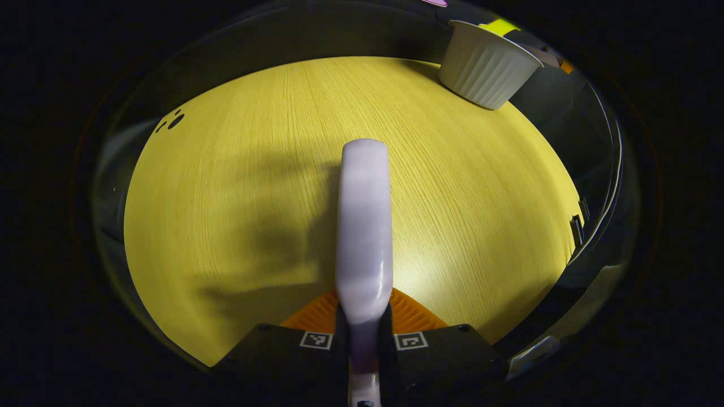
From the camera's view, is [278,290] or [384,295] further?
[278,290]

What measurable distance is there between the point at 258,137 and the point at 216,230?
0.13 meters

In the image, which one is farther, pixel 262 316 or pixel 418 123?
pixel 418 123

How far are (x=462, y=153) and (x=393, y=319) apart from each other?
0.719ft

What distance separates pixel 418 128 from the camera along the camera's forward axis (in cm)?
19.9

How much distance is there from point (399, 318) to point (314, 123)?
22.2 centimetres

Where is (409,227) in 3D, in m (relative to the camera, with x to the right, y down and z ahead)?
(0.044, 0.021, 0.160)

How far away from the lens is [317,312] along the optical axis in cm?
8.6

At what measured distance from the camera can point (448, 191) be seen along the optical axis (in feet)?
0.58

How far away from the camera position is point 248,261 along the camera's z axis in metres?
0.14

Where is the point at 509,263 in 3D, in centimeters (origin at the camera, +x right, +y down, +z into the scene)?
(18.5, 7.9, 15.9)

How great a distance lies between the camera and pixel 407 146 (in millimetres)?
187

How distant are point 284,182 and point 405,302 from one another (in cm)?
15.2

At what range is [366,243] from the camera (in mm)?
94

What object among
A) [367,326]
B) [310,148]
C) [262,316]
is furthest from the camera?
[310,148]

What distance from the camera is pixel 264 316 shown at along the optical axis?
120mm

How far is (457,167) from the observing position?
188mm
